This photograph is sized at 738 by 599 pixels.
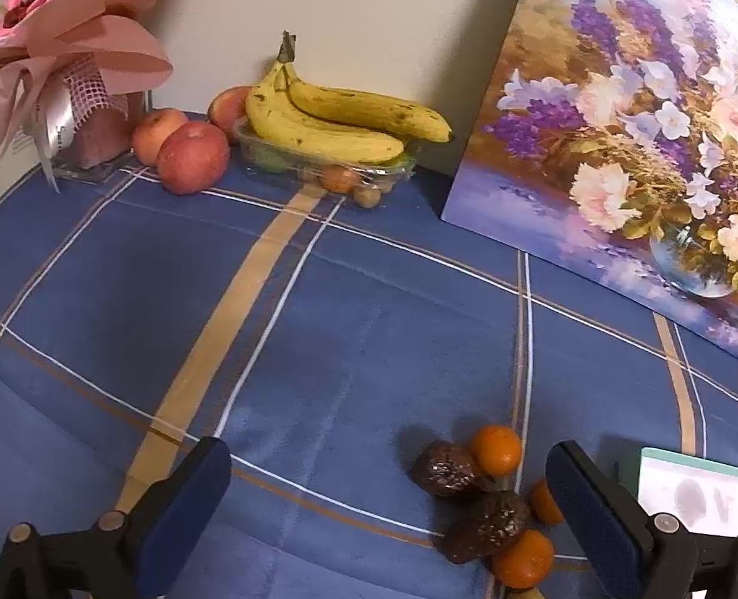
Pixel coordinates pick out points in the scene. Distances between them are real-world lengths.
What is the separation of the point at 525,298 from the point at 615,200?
15.0 centimetres

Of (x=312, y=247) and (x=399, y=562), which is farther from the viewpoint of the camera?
(x=312, y=247)

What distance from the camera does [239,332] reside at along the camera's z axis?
26.6 centimetres

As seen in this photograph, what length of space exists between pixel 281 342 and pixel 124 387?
4.78 inches

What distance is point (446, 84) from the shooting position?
373 millimetres

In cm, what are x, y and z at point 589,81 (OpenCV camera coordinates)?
(20.2, -20.9, 26.9)

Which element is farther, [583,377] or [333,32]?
[333,32]

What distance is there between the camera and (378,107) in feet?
1.122

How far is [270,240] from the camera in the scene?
0.327 meters

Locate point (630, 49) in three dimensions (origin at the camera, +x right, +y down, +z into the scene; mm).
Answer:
(239, -243, 234)

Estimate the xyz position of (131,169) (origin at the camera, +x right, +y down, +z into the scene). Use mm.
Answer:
(-282, -160, 369)

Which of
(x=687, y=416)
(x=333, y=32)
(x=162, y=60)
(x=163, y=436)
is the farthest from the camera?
(x=333, y=32)

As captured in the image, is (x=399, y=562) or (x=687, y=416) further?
(x=687, y=416)

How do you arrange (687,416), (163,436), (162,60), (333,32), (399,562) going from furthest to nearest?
(333,32) → (687,416) → (162,60) → (163,436) → (399,562)

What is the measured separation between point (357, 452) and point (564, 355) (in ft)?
0.670

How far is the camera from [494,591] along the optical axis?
17.7 cm

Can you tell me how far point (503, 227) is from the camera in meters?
0.379

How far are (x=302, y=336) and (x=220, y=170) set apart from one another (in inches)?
8.08

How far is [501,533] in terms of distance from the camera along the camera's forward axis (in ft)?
0.567

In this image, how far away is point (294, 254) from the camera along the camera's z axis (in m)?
0.320

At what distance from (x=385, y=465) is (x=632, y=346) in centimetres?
29.5

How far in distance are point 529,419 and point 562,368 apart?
66 mm

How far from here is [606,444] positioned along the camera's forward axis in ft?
0.837
